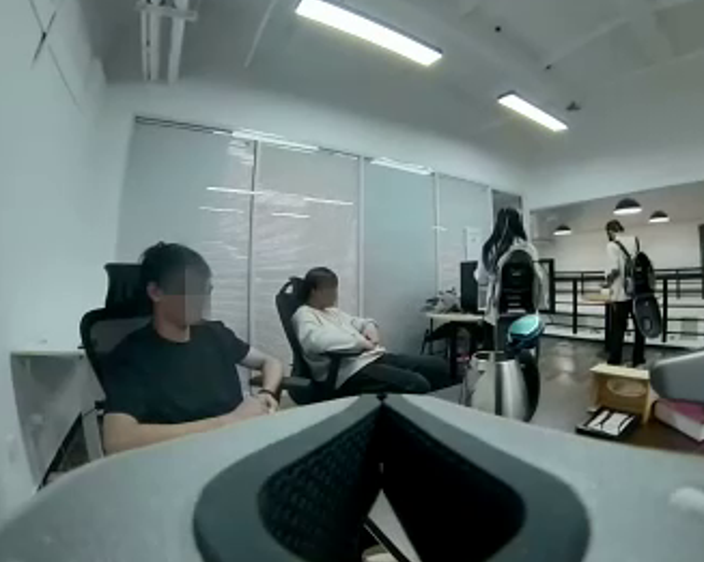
farther of pixel (250, 106) and pixel (425, 246): Pixel (425, 246).
pixel (336, 67) depth: 3.1 m.
depth excess of pixel (356, 95) over pixel (181, 69): 0.9 m.
Euclidean distance pixel (336, 67) to pixel (181, 69): 1.6 m.
measured depth of pixel (373, 222): 3.4 m.
